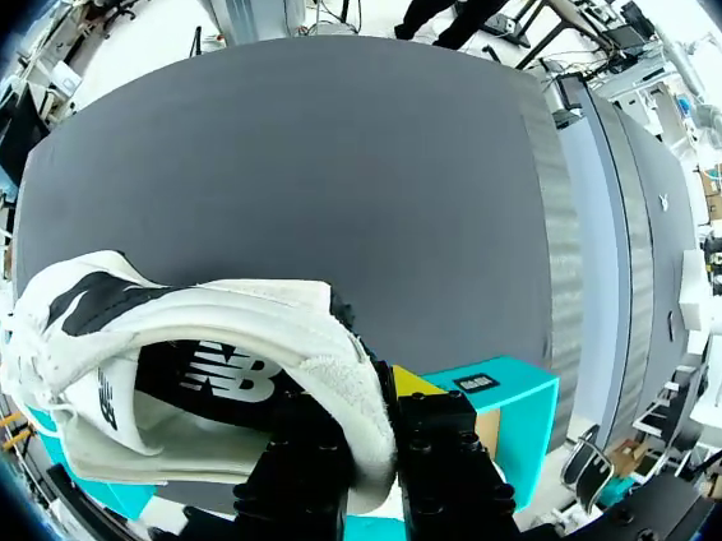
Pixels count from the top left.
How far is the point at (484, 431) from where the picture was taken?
0.408 metres.

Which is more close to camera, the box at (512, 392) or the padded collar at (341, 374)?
The padded collar.

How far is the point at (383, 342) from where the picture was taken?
0.395 metres.

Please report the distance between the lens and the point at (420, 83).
0.415 metres.

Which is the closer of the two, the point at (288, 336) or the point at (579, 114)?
The point at (288, 336).

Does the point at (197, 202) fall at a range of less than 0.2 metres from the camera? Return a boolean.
False

